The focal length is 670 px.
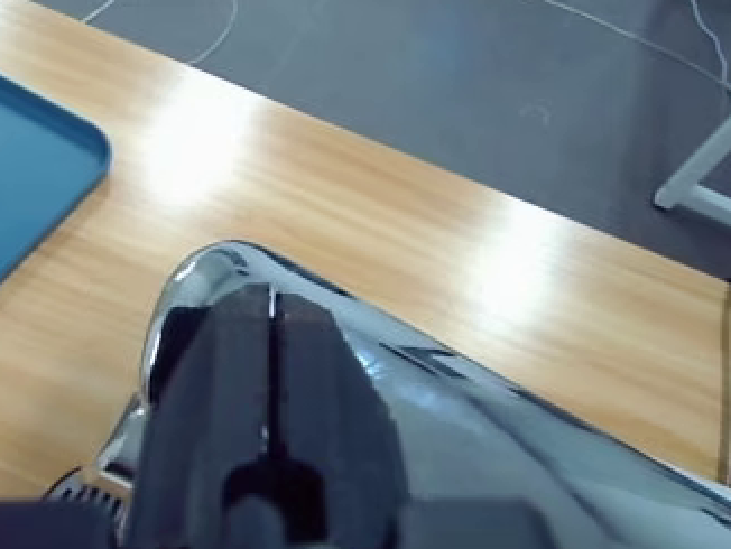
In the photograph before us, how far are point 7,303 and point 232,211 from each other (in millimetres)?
159

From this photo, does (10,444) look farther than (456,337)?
No

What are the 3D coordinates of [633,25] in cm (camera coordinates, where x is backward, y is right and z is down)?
(-235.8, 82.4, -77.2)

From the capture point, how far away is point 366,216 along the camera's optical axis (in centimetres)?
48.4

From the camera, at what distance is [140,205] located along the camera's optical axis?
17.00 inches

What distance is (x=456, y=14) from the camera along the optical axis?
7.000 ft

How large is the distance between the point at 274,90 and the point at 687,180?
3.338 feet

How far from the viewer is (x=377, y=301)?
441 mm

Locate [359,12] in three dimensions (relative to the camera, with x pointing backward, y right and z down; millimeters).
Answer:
(-2014, -24, -744)

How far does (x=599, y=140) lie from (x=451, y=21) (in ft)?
1.825

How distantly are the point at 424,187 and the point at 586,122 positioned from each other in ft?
5.255

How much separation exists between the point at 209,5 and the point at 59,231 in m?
1.622

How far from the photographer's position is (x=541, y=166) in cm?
181.7

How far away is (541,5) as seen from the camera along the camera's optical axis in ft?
7.521

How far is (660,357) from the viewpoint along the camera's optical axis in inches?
18.96

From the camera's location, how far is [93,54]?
503 mm

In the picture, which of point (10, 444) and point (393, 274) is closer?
point (10, 444)

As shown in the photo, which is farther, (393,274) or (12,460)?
(393,274)

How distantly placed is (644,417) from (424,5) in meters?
1.888

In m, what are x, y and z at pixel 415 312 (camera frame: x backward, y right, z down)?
(-0.445, 0.032, 0.025)

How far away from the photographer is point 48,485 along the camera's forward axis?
0.309m
